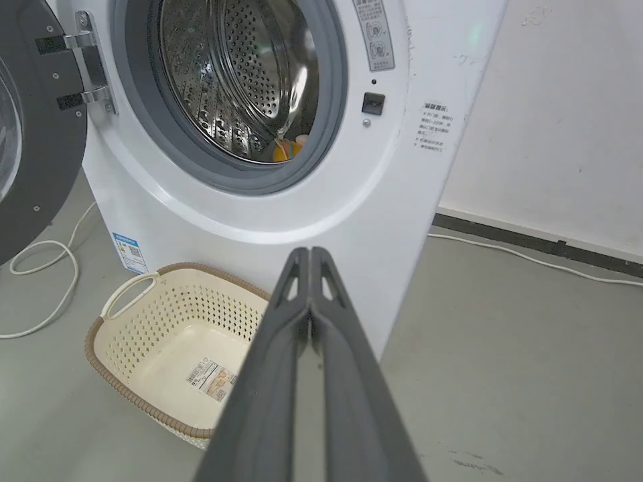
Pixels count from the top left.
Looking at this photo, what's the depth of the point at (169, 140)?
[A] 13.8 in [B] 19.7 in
[B]
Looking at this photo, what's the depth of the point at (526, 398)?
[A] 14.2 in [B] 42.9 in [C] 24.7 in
[C]
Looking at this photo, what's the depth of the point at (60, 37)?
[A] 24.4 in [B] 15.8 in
[B]
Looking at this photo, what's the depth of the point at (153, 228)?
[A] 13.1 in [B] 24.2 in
[B]
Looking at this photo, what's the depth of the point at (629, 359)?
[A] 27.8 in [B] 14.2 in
[A]
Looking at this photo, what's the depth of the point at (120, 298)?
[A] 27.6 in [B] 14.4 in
[A]
